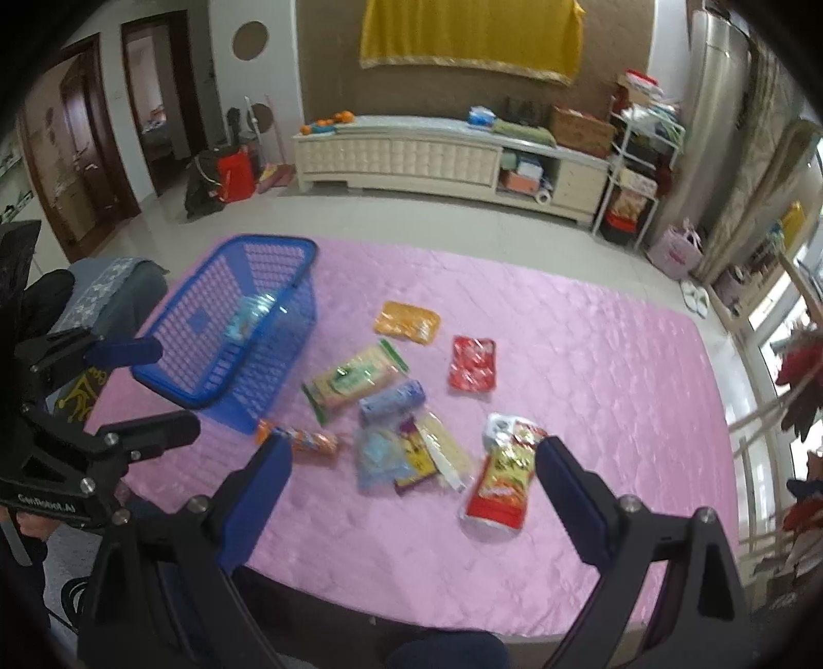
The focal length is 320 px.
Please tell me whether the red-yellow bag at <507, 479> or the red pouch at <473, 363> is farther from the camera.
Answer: the red pouch
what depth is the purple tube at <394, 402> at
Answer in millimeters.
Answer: about 360mm
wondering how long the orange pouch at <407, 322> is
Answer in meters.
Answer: about 0.091m
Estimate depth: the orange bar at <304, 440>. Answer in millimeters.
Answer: about 323mm
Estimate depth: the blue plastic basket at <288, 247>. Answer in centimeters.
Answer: about 39.1cm
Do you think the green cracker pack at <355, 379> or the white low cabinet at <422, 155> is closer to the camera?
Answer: the green cracker pack
